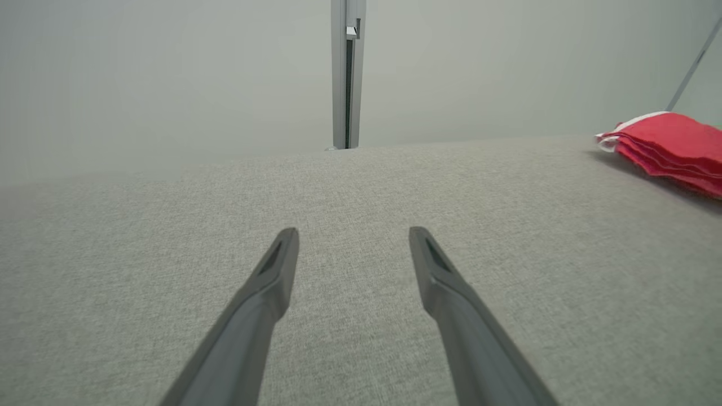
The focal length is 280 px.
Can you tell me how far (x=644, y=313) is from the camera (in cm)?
15.6

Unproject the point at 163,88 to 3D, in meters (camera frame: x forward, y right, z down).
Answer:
(0.516, -0.374, -0.241)

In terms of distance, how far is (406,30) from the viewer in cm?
55.7

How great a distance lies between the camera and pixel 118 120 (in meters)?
0.524

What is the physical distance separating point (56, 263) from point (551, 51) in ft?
3.010

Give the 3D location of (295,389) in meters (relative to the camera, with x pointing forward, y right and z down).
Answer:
(0.121, -0.028, 0.077)

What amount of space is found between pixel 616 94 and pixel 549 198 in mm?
820

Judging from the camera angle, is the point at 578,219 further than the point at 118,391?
Yes

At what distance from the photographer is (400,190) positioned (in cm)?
25.8

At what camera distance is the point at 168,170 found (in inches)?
12.16

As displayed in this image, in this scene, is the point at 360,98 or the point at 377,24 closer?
the point at 377,24

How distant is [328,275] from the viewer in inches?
6.78

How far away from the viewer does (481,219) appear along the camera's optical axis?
22.4 cm

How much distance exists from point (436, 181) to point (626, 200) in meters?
0.185

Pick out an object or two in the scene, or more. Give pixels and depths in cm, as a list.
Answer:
- grey post (346, 73): 59.8 cm

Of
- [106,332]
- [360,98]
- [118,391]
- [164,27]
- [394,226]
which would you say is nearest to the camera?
[118,391]

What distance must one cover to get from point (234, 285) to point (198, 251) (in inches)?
1.74

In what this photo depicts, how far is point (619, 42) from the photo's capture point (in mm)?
662
